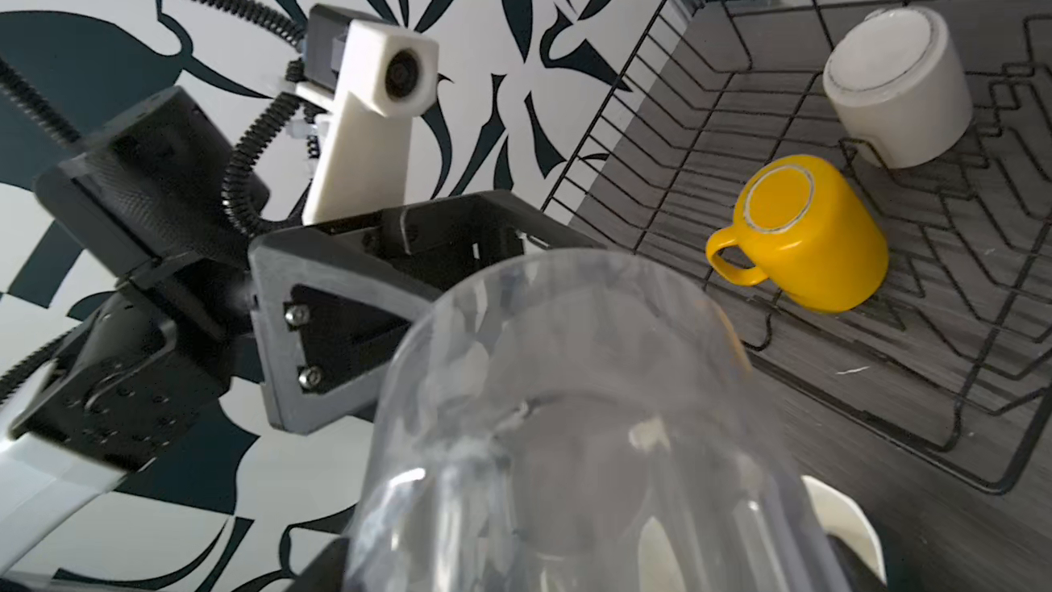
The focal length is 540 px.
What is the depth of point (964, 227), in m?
0.404
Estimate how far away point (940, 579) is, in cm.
32.7
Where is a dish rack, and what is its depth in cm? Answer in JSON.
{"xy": [1012, 223], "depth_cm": 38.4}
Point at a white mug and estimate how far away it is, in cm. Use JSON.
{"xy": [894, 81], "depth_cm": 37.0}
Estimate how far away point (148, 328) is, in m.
0.249
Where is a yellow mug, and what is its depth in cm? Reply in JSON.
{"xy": [808, 236], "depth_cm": 34.9}
